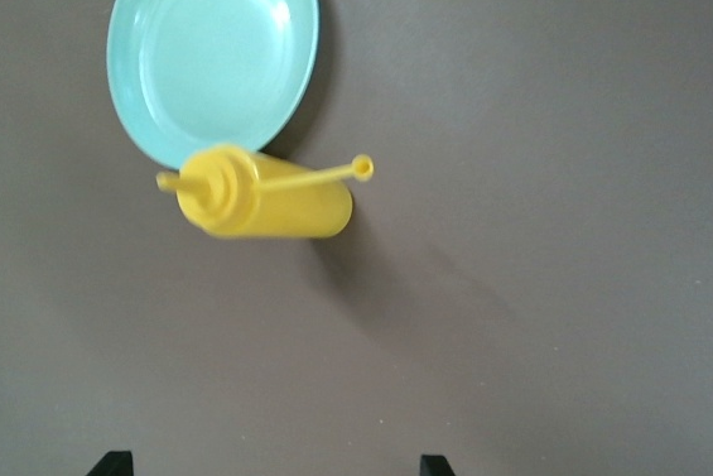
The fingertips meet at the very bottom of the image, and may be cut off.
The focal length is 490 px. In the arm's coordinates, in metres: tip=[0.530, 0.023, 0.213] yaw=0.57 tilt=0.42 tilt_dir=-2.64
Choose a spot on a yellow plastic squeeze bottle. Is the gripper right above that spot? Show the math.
Yellow plastic squeeze bottle: at (232, 191)
Going straight down, the gripper lands at: (412, 345)
Error right in the picture ≈ -0.057 m
Error up in the picture ≈ 0.100 m
Picture right, in the arm's axes = (cos(yaw), sin(yaw)) = (cos(0.57), sin(0.57)) = (0.842, 0.540)
Picture up, in the arm's axes = (-sin(yaw), cos(yaw)) = (-0.540, 0.842)
Move = error right × picture right + error up × picture up = -0.057 × (0.842, 0.540) + 0.100 × (-0.540, 0.842) = (-0.102, 0.053) m
New position = tip + move = (0.530, 0.023) + (-0.102, 0.053) = (0.428, 0.076) m
Length of the move = √((-0.102)² + 0.053²) = 0.115 m
Lined up (within 0.02 m)? 0.115 ≥ 0.02, so no
